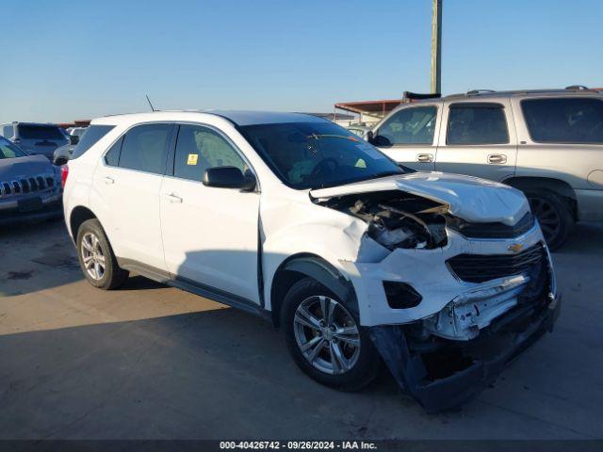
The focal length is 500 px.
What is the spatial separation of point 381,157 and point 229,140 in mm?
1432

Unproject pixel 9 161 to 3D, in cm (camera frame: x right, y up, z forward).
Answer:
(-491, 109, 846)

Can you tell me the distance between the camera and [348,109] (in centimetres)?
2211

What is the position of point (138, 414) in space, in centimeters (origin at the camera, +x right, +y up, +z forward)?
(-103, -120, 319)

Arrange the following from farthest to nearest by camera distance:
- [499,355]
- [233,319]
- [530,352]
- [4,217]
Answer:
[4,217]
[233,319]
[530,352]
[499,355]

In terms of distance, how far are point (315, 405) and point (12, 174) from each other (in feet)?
23.1

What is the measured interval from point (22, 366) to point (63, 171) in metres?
2.56

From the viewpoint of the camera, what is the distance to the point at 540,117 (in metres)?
6.30

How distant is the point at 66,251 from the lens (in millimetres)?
7148

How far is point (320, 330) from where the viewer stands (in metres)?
3.35

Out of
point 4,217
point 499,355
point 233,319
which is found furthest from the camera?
point 4,217

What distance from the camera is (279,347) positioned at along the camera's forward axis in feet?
13.2

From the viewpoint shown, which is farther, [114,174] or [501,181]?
[501,181]

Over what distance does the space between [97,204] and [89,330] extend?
1.32 meters

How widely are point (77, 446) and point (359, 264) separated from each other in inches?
76.5

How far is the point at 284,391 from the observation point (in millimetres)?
3385

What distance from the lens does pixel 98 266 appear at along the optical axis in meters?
5.43

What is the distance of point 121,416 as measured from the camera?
3172 mm

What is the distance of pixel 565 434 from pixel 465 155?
175 inches

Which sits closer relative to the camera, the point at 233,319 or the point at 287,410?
the point at 287,410

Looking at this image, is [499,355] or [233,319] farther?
[233,319]

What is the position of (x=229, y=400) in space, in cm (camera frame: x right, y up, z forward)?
(-47, -115, 330)

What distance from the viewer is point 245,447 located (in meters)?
2.84
